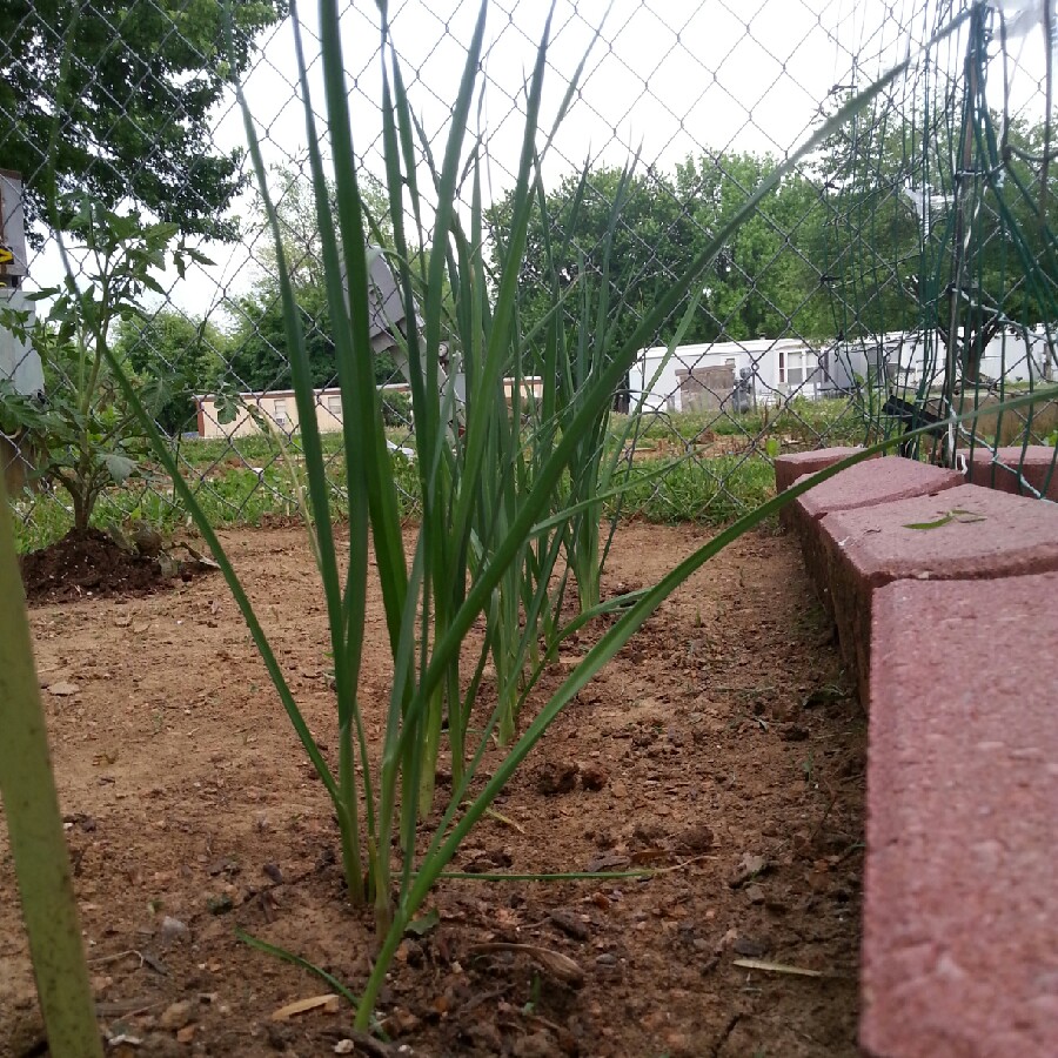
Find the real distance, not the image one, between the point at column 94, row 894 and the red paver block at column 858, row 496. The segment joining the point at column 94, row 894 and the red paver block at column 858, row 496 has a length of 95 cm.
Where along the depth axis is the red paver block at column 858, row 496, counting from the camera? The scene depth at the red paver block at column 858, row 496 is 175 cm.
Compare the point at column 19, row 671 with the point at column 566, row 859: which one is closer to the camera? Of the point at column 19, row 671 and the point at column 566, row 859, nearest the camera position is the point at column 19, row 671.
